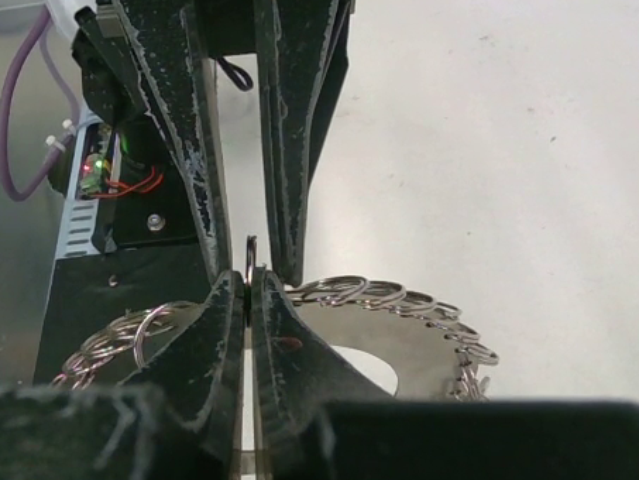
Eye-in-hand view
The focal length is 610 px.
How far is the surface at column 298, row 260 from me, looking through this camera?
Roughly 16.5 cm

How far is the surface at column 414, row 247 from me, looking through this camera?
Roughly 45.0 cm

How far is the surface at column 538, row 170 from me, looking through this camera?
Roughly 48.7 cm

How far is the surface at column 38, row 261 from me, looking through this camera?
Roughly 45.5 cm

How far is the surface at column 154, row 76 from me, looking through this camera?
Roughly 14.7 cm

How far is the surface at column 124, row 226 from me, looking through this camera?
Roughly 46.3 cm

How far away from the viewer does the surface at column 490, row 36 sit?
Roughly 58.0 cm

